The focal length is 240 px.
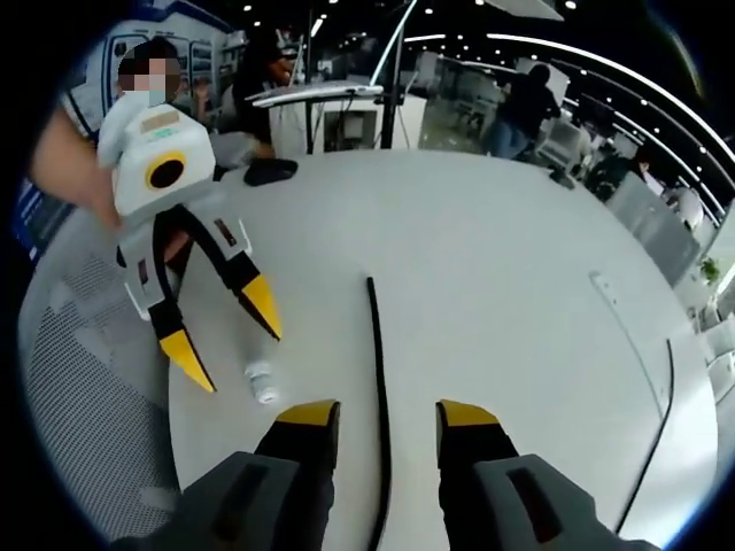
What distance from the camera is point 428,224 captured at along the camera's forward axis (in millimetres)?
319

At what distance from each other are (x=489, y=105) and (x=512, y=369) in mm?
4374

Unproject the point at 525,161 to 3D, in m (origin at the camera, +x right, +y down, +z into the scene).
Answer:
(1.743, -1.479, 2.228)

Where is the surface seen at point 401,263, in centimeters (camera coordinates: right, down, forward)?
(2.5, -2.4, 26.5)

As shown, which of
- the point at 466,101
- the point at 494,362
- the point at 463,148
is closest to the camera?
the point at 494,362

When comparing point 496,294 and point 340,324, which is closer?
point 340,324

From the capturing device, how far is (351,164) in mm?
429

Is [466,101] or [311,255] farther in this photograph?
[466,101]

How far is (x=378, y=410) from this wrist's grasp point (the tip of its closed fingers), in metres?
0.05

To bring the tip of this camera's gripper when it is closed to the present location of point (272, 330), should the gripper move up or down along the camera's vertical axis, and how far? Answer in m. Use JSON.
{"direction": "up", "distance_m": 0.029}

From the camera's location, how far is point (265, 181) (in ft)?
1.19

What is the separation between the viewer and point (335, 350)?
7.64 inches

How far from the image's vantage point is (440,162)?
0.49 m

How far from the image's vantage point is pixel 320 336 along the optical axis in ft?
0.66

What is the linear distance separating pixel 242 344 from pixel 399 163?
16.98 inches

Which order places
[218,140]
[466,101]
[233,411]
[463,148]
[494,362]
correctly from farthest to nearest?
1. [466,101]
2. [463,148]
3. [218,140]
4. [494,362]
5. [233,411]

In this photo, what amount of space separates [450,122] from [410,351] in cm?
477.5

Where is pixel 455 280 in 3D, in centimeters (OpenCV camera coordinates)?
(8.4, -0.5, 25.7)

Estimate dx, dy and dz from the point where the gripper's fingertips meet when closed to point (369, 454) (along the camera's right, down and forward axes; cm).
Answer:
(-1.1, 5.8, 1.8)

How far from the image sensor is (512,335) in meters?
0.22

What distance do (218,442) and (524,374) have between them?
271mm

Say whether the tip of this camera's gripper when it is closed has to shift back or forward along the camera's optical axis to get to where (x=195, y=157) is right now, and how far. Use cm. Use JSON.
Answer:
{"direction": "back", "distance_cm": 2.6}

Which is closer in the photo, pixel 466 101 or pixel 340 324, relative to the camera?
pixel 340 324

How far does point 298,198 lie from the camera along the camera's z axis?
33.8 centimetres

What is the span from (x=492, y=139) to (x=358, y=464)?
3.07 meters

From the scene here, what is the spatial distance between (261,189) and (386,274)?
274 millimetres

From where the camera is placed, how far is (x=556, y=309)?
243 mm
